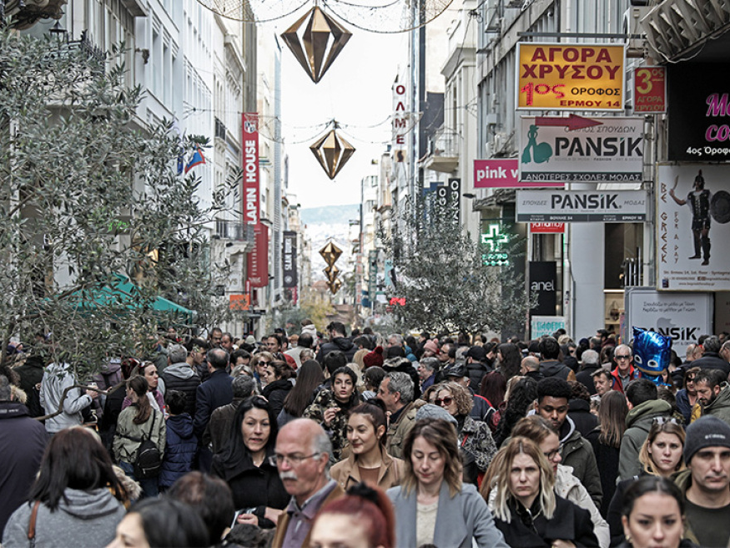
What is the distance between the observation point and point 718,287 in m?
20.8

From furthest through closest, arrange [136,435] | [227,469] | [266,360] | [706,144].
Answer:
[706,144] → [266,360] → [136,435] → [227,469]

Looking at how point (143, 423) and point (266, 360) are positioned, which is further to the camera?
point (266, 360)

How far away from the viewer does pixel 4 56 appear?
35.9ft

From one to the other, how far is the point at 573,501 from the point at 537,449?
0.64 meters

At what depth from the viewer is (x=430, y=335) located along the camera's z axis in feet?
102

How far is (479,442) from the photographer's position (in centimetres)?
833

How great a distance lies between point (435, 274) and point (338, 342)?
14866 millimetres

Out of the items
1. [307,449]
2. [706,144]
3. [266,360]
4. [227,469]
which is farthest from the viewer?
[706,144]

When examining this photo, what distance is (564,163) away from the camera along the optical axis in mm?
20905

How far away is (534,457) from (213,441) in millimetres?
4111

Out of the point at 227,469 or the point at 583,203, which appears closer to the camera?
the point at 227,469

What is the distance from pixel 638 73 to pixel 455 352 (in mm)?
5747

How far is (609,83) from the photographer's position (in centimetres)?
2006

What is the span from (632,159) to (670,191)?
3.07ft

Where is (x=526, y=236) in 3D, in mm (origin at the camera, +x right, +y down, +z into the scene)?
(5804, -1331, 42560)

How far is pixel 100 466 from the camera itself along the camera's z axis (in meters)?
5.51

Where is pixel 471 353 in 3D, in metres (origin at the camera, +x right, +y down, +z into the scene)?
(1.41, 1.05, 15.62)

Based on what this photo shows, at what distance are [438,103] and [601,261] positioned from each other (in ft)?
132

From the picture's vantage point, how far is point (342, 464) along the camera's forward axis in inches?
279

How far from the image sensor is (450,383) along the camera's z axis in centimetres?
917

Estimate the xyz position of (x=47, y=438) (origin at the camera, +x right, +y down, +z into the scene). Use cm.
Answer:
(-240, 124, 899)

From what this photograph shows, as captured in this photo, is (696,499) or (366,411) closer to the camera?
(696,499)
